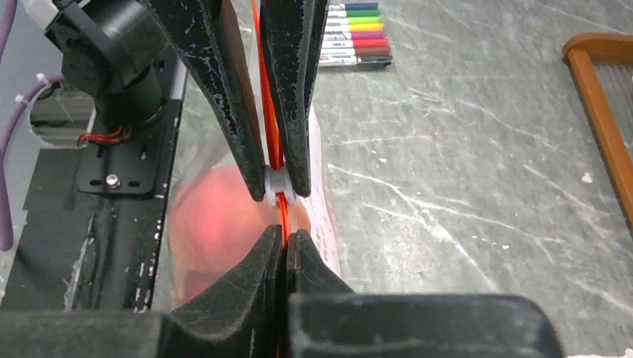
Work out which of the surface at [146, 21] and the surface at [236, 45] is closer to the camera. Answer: the surface at [236, 45]
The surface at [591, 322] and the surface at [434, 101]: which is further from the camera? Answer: the surface at [434, 101]
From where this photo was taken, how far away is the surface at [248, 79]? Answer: 13.4 cm
